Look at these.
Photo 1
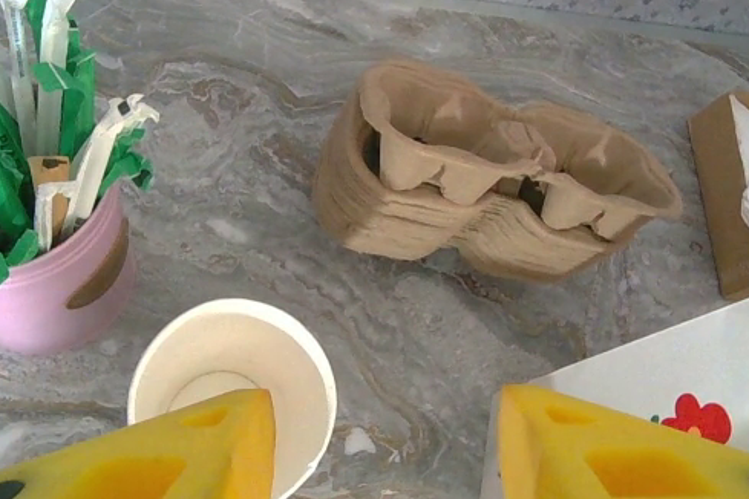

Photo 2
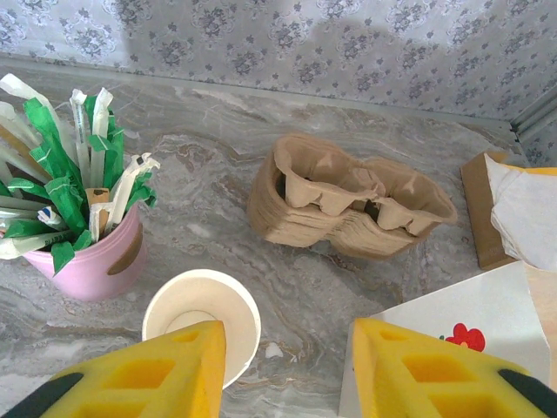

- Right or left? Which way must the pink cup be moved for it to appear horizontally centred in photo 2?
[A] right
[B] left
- [A]
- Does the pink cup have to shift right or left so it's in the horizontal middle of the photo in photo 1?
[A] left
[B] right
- [B]
